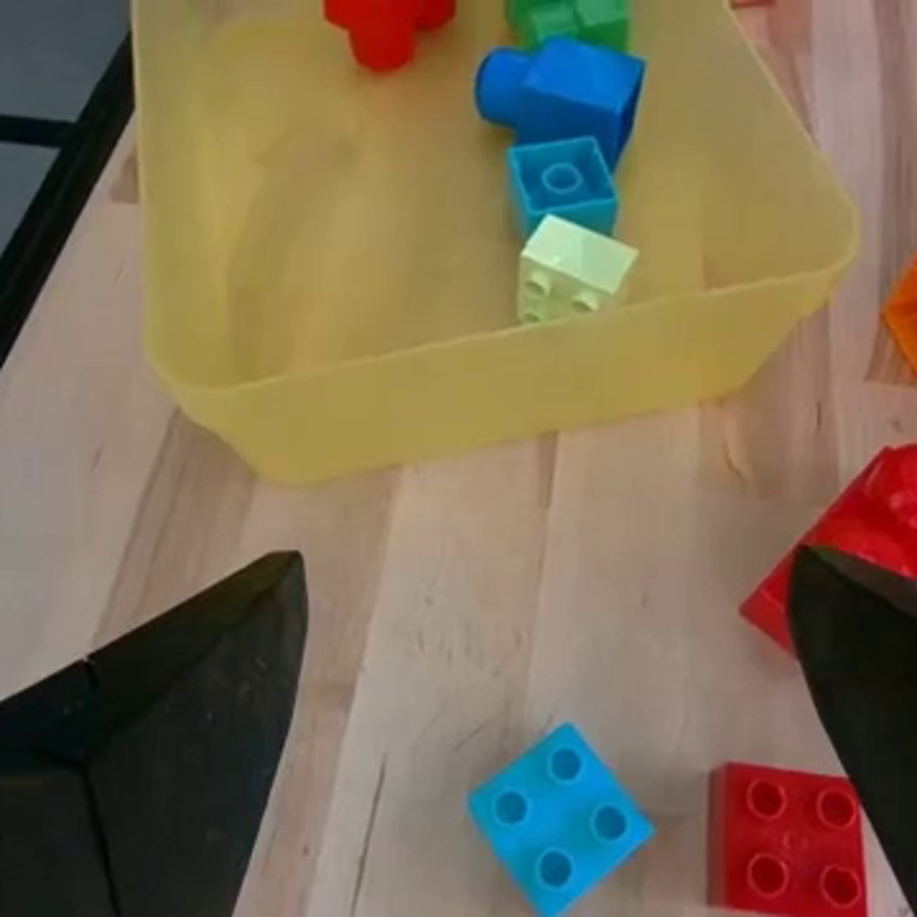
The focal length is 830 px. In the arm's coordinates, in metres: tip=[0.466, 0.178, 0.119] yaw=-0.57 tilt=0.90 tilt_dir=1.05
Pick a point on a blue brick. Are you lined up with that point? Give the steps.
Blue brick: at (554, 813)
Spot straight below the gripper: (559, 749)
Offset right in the image: about -0.001 m
Offset up in the image: about -0.013 m
Image right, in the arm's axes = (cos(yaw), sin(yaw)) = (cos(-0.57), sin(-0.57)) = (0.842, -0.540)
Image up, in the arm's axes = (-sin(yaw), cos(yaw)) = (0.540, 0.842)
Move = offset right * image right + offset up * image up = -0.001 * (0.842, -0.540) + (-0.013) * (0.540, 0.842) = (-0.008, -0.010) m
New position = tip + move = (0.466, 0.178) + (-0.008, -0.010) = (0.458, 0.168) m
Distance to move = sqrt((-0.008)^2 + (-0.010)^2) = 0.013 m
Lined up (within 0.02 m)? 0.013 < 0.02, so yes
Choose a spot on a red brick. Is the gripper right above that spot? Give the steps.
Red brick: at (783, 836)
Spot straight below the gripper: (559, 749)
Offset right in the image: about 0.051 m
Offset up in the image: about -0.018 m
Image right, in the arm's axes = (cos(yaw), sin(yaw)) = (cos(-0.57), sin(-0.57)) = (0.842, -0.540)
Image up, in the arm's axes = (-sin(yaw), cos(yaw)) = (0.540, 0.842)
Move = offset right * image right + offset up * image up = 0.051 * (0.842, -0.540) + (-0.018) * (0.540, 0.842) = (0.033, -0.043) m
New position = tip + move = (0.466, 0.178) + (0.033, -0.043) = (0.499, 0.135) m
Distance to move = sqrt(0.033^2 + (-0.043)^2) = 0.054 m
Lined up (within 0.02 m)? 0.054 >= 0.02, so no
